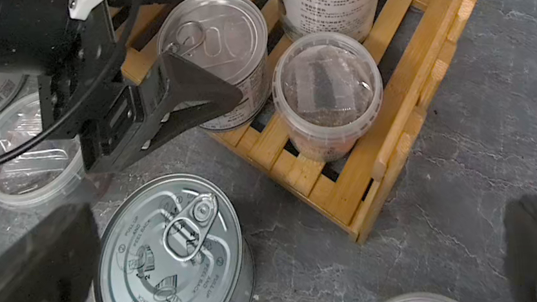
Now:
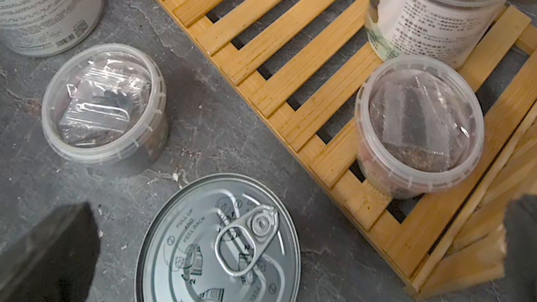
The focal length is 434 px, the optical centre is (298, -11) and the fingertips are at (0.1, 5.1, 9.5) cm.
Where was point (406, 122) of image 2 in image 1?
[317, 90]
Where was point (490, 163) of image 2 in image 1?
[398, 108]
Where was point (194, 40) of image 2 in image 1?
[121, 71]
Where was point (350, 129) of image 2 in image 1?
[280, 113]
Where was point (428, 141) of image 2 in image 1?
[336, 102]
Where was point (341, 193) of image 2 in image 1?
[279, 171]
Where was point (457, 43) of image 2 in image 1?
[354, 15]
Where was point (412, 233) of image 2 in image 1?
[345, 187]
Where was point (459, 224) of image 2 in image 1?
[381, 167]
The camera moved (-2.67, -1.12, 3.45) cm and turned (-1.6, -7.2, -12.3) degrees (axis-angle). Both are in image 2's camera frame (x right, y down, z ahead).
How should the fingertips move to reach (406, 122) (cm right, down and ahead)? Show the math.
In image 1: (317, 90)
Lens distortion: small
Corrected for the turn = (317, 90) rotated by (1.6, 7.2, 12.3) degrees = (351, 86)
Shift in x = 351 - 406 = -55 px
Pixels from centre = 351 - 298 = 53 px
Depth = (focal length × move right - pixels from centre × move ahead) / shift = (434 × (-2.67) - 53 × 3.45) / (-55) = (-1158.78 - 182.85) / (-55) = -1341.63 / (-55) = 24.4 cm
Right of the camera ≈ 6.1 cm
Down from the camera ≈ 7.0 cm
Offset = (right, down, depth) - fingertips = (6.1, 7.0, 24.4) - (0.1, 5.1, 9.5) = (6.0, 1.9, 14.9) cm
Is that point where the fingertips would close? no
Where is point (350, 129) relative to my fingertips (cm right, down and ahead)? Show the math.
In image 1: (280, 113)
Lens distortion: small
Corrected for the turn = (280, 113) rotated by (1.6, 7.2, 12.3) degrees = (310, 99)
Shift in x = 310 - 350 = -40 px
Pixels from centre = 310 - 298 = 12 px
Depth = (focal length × move right - pixels from centre × move ahead) / shift = (434 × (-2.67) - 12 × 3.45) / (-40) = (-1158.78 - 41.4) / (-40) = -1200.18 / (-40) = 30.0 cm
Right of the camera ≈ 3.6 cm
Down from the camera ≈ 9.0 cm
Offset = (right, down, depth) - fingertips = (3.6, 9.0, 30.0) - (0.1, 5.1, 9.5) = (3.5, 3.9, 20.5) cm
Is that point where the fingertips would close? no
